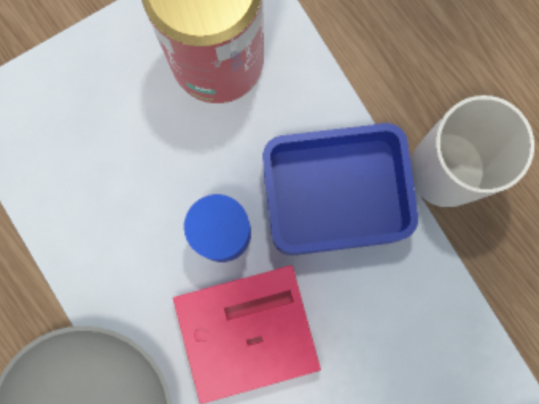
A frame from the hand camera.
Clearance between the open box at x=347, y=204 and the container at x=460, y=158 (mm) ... 5
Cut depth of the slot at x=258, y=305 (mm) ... 11
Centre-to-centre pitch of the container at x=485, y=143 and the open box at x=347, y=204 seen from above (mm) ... 82
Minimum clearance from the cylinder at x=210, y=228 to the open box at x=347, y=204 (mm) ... 13
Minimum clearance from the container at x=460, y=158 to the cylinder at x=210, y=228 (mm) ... 116
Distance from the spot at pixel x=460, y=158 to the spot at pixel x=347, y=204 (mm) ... 87
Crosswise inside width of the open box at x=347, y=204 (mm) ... 68
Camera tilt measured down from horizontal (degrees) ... 83
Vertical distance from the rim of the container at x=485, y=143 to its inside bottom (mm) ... 83
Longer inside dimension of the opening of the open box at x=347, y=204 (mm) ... 86
